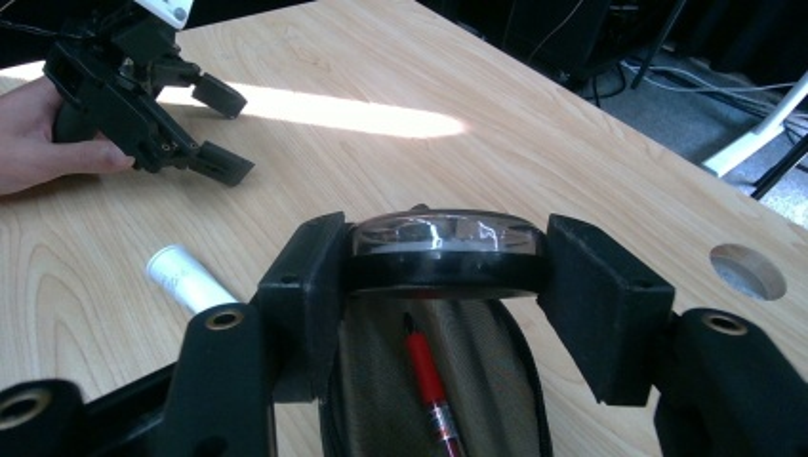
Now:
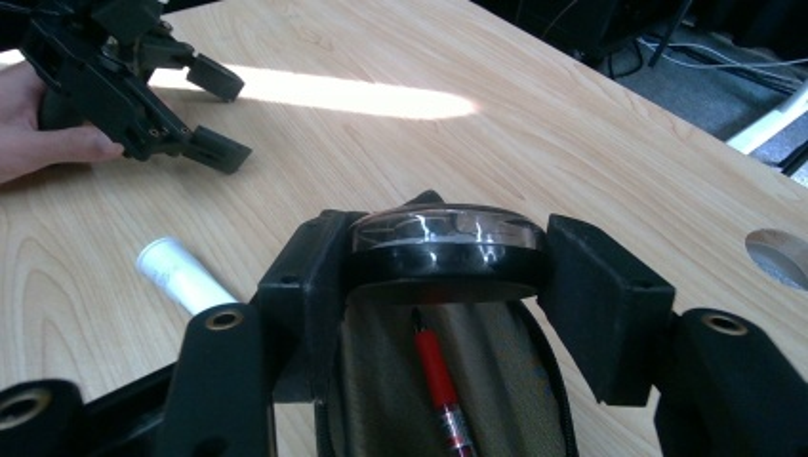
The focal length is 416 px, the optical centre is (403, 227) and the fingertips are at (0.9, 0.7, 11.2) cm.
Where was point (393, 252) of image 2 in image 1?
[392, 257]
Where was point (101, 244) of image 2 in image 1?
[110, 251]
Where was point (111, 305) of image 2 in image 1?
[120, 308]
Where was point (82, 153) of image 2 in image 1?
[95, 165]
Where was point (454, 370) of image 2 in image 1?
[442, 370]
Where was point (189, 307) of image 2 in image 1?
[196, 310]
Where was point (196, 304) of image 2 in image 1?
[201, 307]
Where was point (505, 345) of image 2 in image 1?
[490, 346]
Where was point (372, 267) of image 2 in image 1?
[372, 272]
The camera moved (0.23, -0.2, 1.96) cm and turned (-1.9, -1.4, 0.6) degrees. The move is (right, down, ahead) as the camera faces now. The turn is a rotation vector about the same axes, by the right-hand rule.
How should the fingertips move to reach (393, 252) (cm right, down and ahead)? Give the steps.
Match in image 1: (392, 257)
Lens distortion: small
Corrected for the turn = (392, 257) rotated by (1.9, 1.4, -0.6) degrees = (402, 243)
Shift in x = 402 - 393 = 9 px, too small to triangulate
Depth: about 8.6 cm
Right of the camera = (x - centre x) * depth / focal length = (393 - 403) * 8.6 / 416 = -0.2 cm
Down from the camera = (y - centre y) * depth / focal length = (252 - 227) * 8.6 / 416 = 0.5 cm
From the fingertips = (right, down, depth) - fingertips = (-0.2, 0.5, 8.6) - (0.9, 0.7, 11.2) = (-1.1, -0.2, -2.6) cm
Between the fingers? yes
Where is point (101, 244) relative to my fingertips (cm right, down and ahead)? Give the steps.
Match in image 1: (110, 251)
Lens distortion: small
Corrected for the turn = (110, 251) rotated by (1.9, 1.4, -0.6) degrees = (126, 240)
Shift in x = 126 - 101 = 25 px
Pixels from centre = 126 - 403 = -277 px
Depth = (focal length * move right - pixels from centre * move ahead) / shift = (416 * 0.23 - (-277) * 1.96) / 25 = (95.68 - (-542.92)) / 25 = 638.6 / 25 = 25.5 cm
Right of the camera: about -18.7 cm
Down from the camera: about 1.1 cm
From the fingertips = (right, down, depth) - fingertips = (-18.7, 1.1, 25.5) - (0.9, 0.7, 11.2) = (-19.6, 0.4, 14.3) cm
Between the fingers? no
